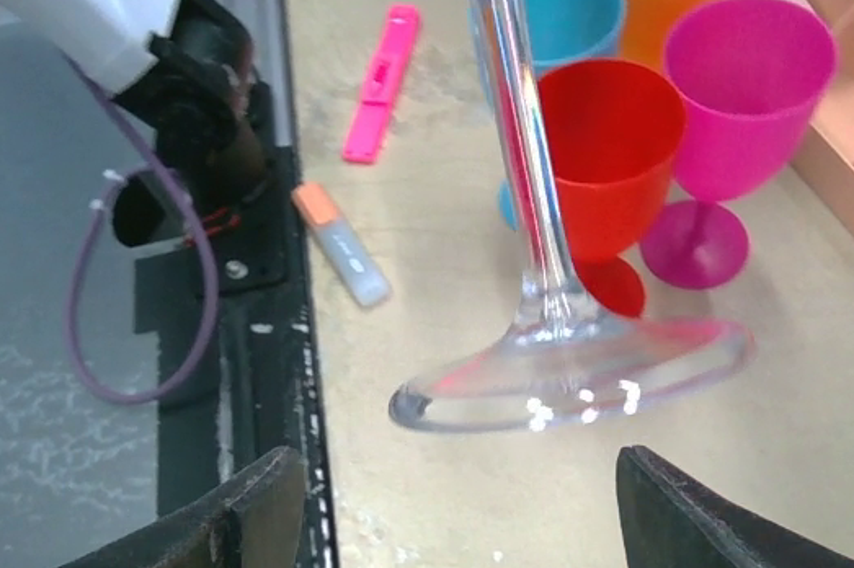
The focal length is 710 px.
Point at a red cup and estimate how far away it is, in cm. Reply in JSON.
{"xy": [609, 103], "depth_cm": 37.1}
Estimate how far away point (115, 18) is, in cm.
38.7
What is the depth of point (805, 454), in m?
0.432
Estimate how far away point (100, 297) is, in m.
0.529
